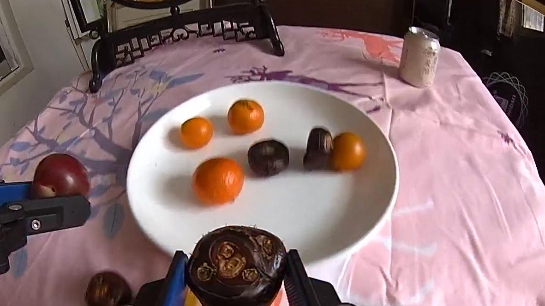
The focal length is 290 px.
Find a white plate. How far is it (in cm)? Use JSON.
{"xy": [323, 213], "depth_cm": 23.7}
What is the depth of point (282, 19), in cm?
104.4
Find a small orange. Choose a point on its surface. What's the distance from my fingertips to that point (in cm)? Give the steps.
Where the fingertips would meet: pixel (240, 265), depth: about 12.9 cm
Small orange: pixel (218, 179), depth: about 23.0 cm
Ahead = object depth - fingertip depth = 23.0 - 12.9 = 10.1 cm
Right of the fingertips: about -1.8 cm
Down from the fingertips: about -4.2 cm
Total distance = sqrt(ahead^2 + right^2 + down^2) = sqrt(10.1^2 + (-1.8)^2 + (-4.2)^2) = 11.1 cm
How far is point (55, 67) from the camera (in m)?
1.136
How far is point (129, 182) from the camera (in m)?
0.247
